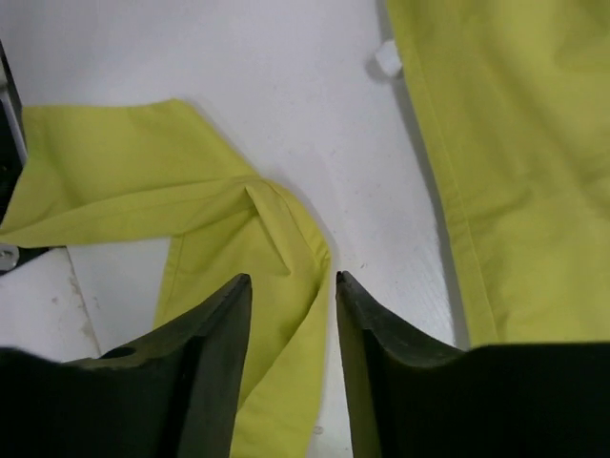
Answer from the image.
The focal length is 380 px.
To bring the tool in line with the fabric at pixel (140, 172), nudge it left.
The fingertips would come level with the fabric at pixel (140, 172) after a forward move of 0.195 metres.
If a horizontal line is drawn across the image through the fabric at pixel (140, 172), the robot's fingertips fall below it.
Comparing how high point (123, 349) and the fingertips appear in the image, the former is lower.
